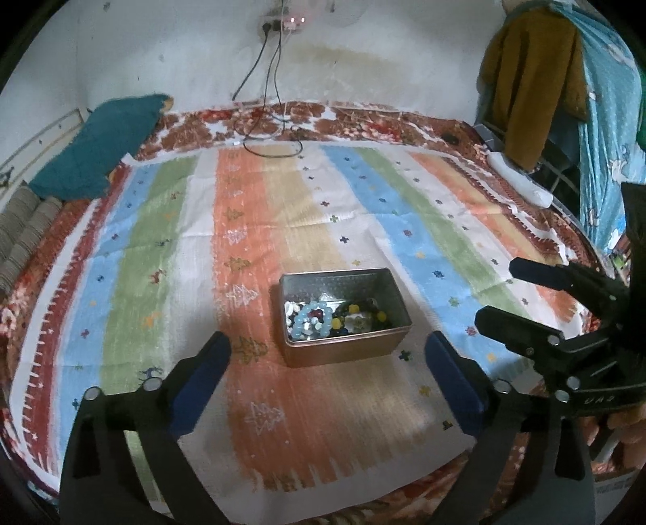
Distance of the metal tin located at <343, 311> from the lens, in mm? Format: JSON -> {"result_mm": 329}
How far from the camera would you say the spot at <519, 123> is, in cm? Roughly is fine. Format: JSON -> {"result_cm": 76}
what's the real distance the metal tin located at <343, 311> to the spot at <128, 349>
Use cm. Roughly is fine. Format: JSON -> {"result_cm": 30}
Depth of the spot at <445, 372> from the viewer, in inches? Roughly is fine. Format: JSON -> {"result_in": 3}
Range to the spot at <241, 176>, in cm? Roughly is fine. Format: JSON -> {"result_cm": 55}
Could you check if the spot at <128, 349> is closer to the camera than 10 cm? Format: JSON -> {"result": false}
